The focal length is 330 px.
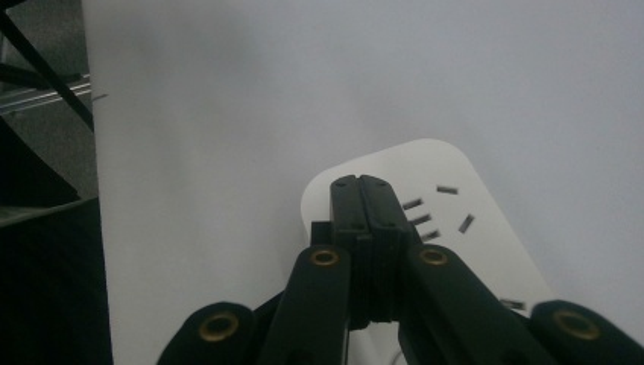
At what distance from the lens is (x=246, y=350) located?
1.98 inches

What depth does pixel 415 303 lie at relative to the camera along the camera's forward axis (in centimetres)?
6.4

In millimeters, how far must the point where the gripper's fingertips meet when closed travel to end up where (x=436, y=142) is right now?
47

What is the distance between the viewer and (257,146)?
6.67 inches

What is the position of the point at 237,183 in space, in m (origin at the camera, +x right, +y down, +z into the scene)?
(-0.041, 0.001, 0.161)

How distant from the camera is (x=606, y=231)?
0.146 metres

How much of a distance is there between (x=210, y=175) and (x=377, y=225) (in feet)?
0.368

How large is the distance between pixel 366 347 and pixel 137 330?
10.0cm

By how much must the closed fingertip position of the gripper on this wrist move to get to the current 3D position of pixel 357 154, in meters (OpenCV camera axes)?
(0.009, -0.021, 0.054)

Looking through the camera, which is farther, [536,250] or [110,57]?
[110,57]

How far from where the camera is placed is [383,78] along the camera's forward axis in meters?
0.188

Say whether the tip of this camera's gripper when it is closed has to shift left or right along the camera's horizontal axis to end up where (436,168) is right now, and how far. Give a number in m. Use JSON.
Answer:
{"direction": "right", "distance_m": 0.035}

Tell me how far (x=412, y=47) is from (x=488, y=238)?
13.1cm

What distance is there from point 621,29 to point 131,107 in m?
0.295

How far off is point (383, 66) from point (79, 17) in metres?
1.592

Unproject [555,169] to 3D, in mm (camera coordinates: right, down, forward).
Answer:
(114, -6, 160)

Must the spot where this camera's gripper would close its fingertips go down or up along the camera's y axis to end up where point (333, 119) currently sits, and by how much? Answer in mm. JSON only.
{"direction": "up", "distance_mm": 40}

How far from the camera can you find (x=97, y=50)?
0.202m

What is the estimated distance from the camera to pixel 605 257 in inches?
5.57

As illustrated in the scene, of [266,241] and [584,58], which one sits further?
[584,58]

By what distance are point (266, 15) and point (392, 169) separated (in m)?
0.149

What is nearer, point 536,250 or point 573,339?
point 573,339

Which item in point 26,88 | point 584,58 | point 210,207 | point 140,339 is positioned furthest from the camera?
point 26,88

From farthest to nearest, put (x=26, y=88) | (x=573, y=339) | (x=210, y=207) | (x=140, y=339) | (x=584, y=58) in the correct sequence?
(x=26, y=88) → (x=584, y=58) → (x=210, y=207) → (x=140, y=339) → (x=573, y=339)

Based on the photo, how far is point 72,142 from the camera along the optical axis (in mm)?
1027

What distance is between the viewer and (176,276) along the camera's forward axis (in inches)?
5.57

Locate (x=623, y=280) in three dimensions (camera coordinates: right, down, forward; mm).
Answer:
(126, 41, 137)
